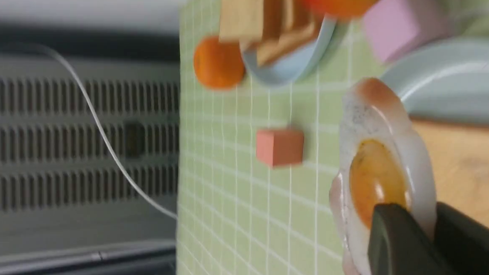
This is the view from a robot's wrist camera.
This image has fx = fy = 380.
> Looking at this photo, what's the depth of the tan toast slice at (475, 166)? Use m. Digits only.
0.183
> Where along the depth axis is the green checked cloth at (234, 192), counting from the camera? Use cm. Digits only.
54.3
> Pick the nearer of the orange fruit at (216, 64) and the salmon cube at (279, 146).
salmon cube
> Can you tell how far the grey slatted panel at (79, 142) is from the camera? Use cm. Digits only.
87.9
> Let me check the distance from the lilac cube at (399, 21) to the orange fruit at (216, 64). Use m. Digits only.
0.285
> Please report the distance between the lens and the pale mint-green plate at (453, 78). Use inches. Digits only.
9.1
